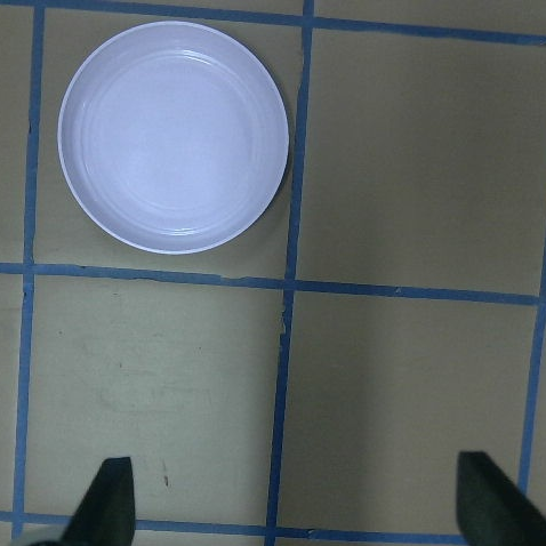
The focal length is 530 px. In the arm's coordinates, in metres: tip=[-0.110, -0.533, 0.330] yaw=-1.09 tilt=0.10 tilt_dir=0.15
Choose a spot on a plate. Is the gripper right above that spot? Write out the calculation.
Plate: pixel (173, 128)
Going straight down, the gripper lands at: (256, 329)
Offset right in the picture ≈ -0.072 m
Offset up in the picture ≈ 0.186 m
Picture right, in the arm's axes = (cos(yaw), sin(yaw)) = (cos(-1.09), sin(-1.09)) = (0.462, -0.887)
Picture up, in the arm's axes = (-sin(yaw), cos(yaw)) = (0.887, 0.462)
Move = offset right × picture right + offset up × picture up = -0.072 × (0.462, -0.887) + 0.186 × (0.887, 0.462) = (0.132, 0.150) m
Goal = tip + move = (-0.110, -0.533) + (0.132, 0.150) = (0.022, -0.383) m
Distance to move = √(0.132² + 0.150²) = 0.200 m
Lined up (within 0.02 m)? 0.200 ≥ 0.02, so no
